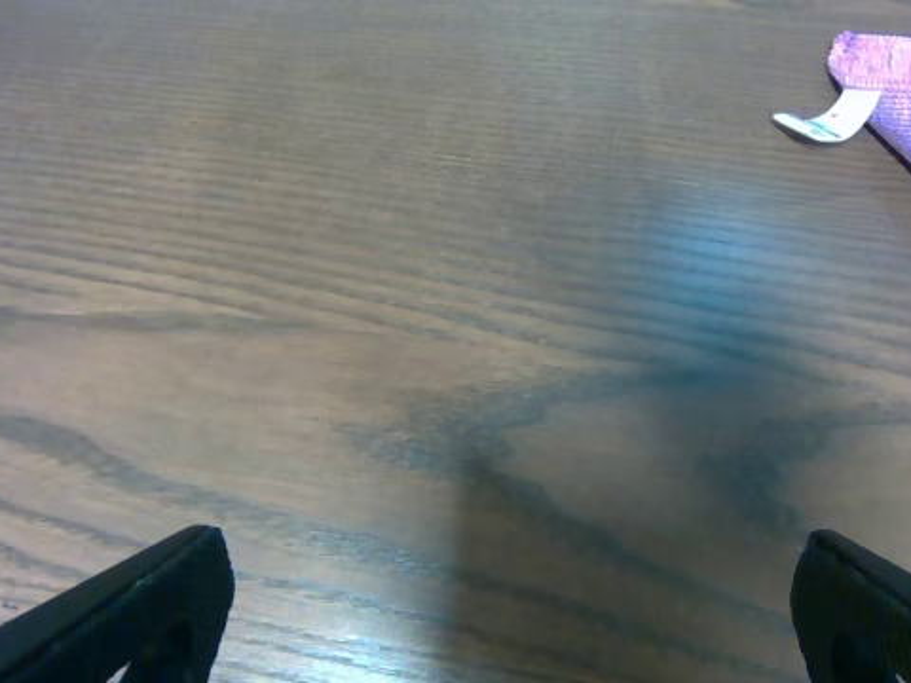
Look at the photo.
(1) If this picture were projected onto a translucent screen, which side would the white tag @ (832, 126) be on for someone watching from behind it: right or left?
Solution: left
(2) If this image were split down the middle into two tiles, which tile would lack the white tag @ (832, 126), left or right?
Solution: left
